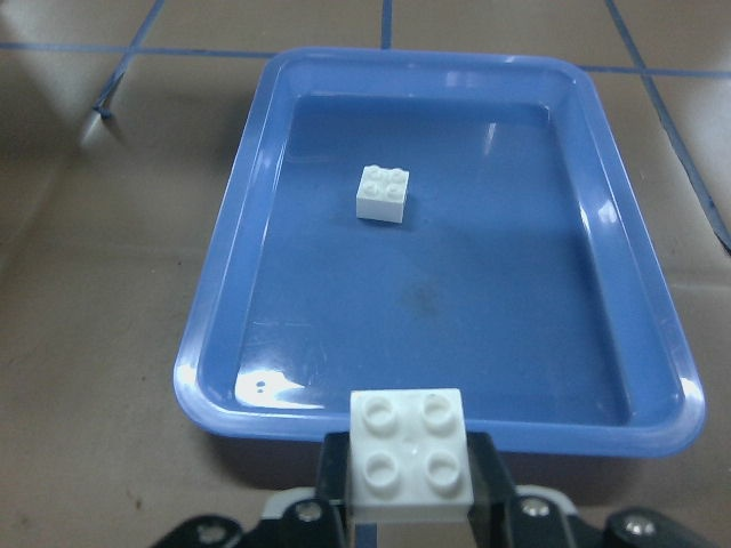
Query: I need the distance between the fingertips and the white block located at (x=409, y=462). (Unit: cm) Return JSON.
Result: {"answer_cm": 2.2}
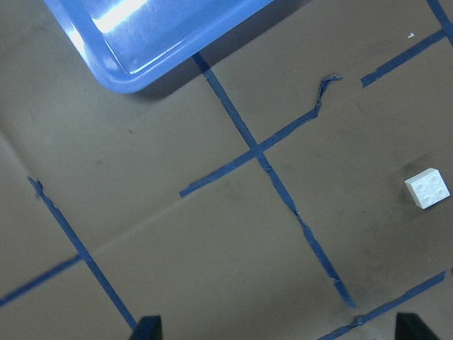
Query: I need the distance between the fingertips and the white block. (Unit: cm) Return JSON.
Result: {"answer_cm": 30.9}
